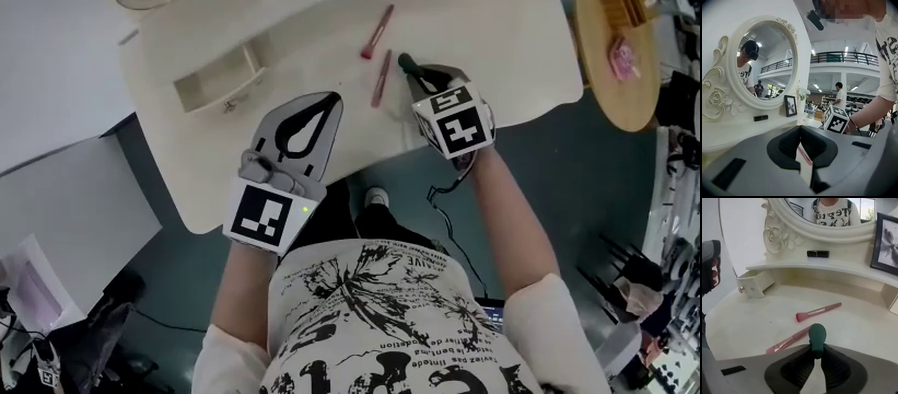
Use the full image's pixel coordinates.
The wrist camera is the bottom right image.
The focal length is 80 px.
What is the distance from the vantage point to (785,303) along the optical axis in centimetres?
24.2

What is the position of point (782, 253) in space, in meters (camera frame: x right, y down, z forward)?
(-0.088, -0.202, 0.364)

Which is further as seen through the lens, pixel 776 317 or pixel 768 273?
pixel 768 273

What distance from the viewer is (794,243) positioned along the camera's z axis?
309 millimetres

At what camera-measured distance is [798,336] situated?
0.143m

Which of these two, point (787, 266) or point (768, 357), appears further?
point (787, 266)

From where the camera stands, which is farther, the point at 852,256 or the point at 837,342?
the point at 852,256

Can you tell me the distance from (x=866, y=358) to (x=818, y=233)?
1.077ft

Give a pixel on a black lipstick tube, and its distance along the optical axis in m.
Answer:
[817, 253], 0.252 m

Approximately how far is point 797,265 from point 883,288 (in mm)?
310

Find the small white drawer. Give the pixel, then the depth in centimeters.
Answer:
(756, 283), 25.9 centimeters

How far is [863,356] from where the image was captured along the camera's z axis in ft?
0.161

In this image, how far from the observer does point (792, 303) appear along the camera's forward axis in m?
0.236

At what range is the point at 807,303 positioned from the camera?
0.732 ft

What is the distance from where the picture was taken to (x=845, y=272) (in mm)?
163

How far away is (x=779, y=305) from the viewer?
9.39 inches

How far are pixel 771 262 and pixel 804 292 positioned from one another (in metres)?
0.173

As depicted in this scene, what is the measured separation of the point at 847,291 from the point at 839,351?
0.733ft

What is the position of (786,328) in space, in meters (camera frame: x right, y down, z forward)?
(-0.032, 0.070, 0.172)
